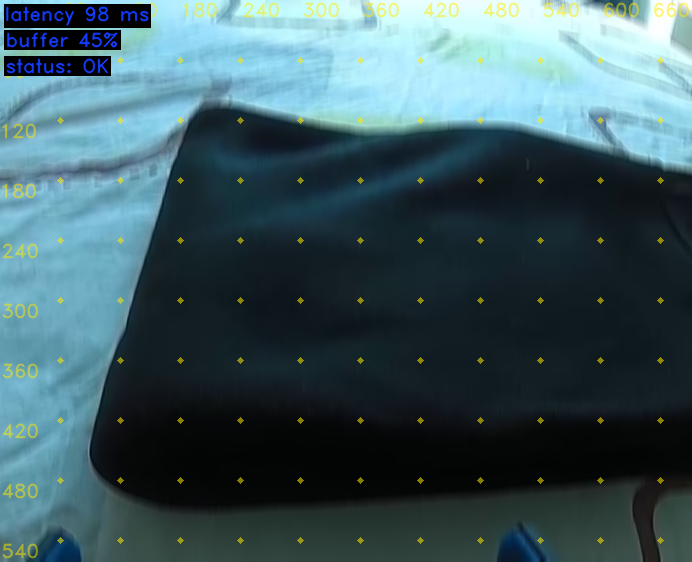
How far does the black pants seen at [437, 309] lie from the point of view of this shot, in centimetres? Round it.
19
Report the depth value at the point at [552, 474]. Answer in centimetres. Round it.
17
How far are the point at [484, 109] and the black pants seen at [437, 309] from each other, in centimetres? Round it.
38
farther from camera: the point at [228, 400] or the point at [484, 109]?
point at [484, 109]
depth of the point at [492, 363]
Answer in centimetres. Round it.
18
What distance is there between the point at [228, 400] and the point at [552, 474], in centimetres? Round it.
11
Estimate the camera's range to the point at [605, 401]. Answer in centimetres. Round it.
17
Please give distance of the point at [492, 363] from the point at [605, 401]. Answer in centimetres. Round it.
4
